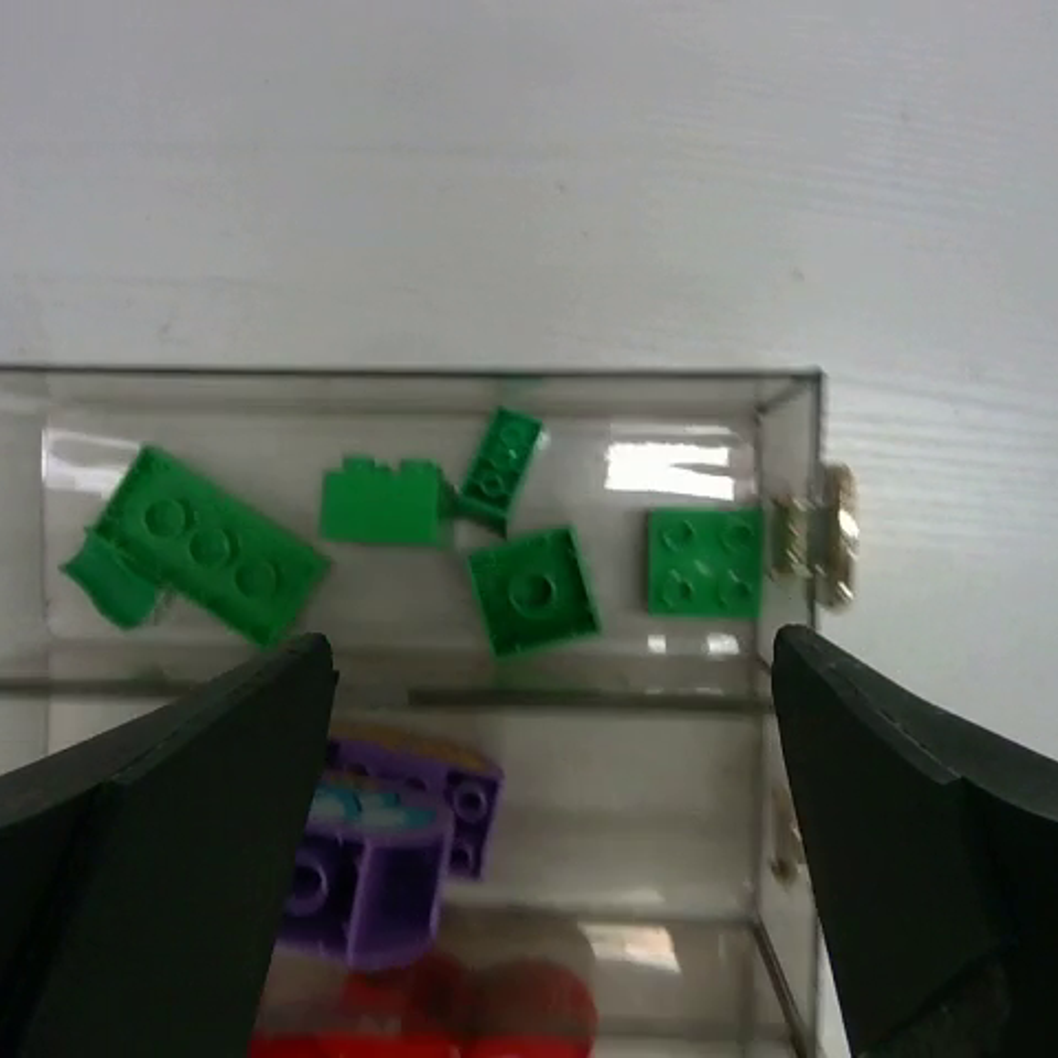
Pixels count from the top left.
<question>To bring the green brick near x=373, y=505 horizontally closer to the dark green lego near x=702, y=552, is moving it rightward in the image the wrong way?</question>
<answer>no</answer>
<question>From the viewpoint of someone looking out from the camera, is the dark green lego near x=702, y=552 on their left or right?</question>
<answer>right</answer>
